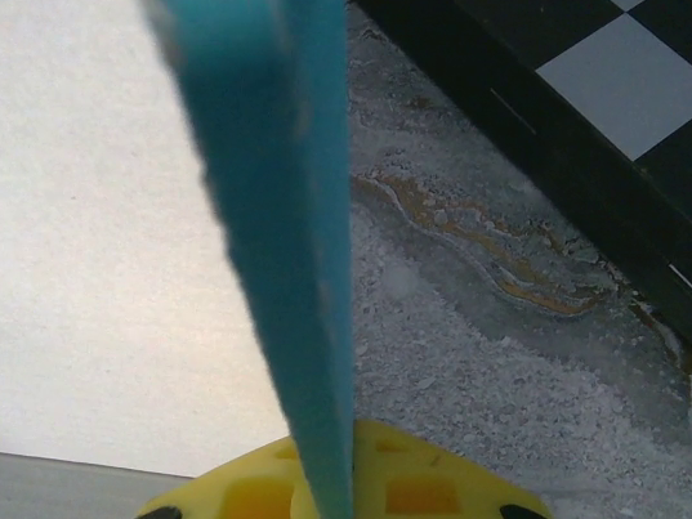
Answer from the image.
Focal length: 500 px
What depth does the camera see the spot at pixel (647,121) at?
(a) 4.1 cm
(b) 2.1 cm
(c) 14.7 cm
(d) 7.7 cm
c
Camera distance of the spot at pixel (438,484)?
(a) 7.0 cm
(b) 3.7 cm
a
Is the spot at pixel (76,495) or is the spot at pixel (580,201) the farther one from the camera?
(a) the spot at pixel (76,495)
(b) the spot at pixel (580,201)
b
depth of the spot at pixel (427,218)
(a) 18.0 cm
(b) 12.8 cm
a
